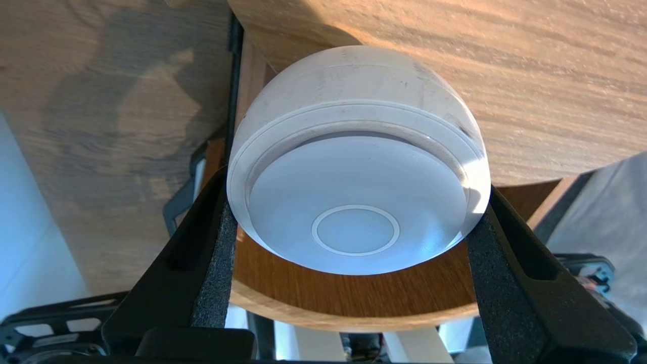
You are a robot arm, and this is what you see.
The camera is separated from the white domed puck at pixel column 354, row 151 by 8.3cm.
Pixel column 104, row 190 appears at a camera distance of 83.0cm.
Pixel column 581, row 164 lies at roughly 20.5cm from the camera.
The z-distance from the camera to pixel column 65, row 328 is 37.8cm.
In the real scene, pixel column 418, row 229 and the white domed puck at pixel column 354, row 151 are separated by 3.5cm, point to point.
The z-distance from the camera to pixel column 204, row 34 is 67.0cm.
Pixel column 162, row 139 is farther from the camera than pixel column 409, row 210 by 68.3cm.
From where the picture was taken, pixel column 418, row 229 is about 10.0cm away.
